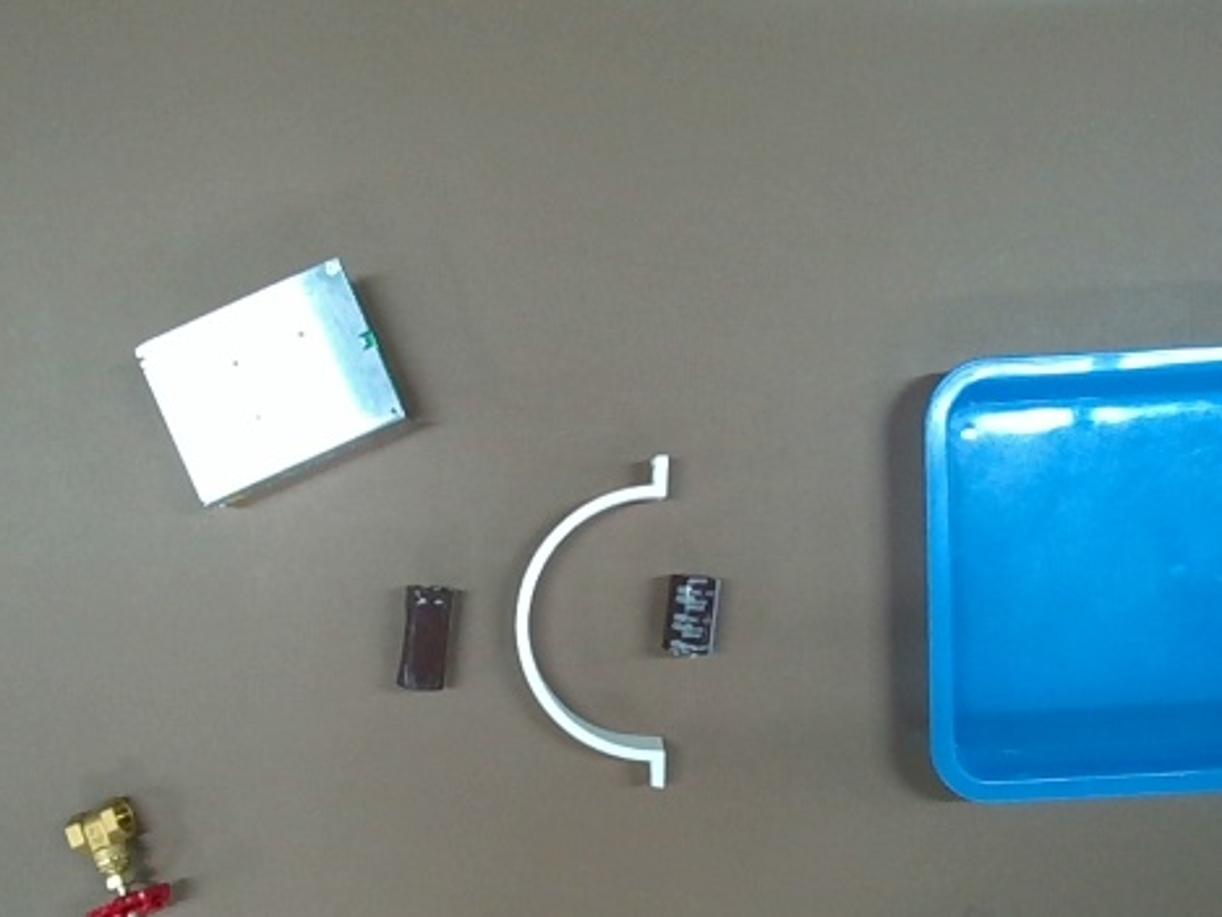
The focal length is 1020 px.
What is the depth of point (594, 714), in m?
0.636
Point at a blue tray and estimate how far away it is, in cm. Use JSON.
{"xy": [1142, 505], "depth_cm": 61.8}
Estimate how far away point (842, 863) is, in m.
0.643
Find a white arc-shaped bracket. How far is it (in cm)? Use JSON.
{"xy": [643, 748], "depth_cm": 61.4}
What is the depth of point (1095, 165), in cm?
60.3
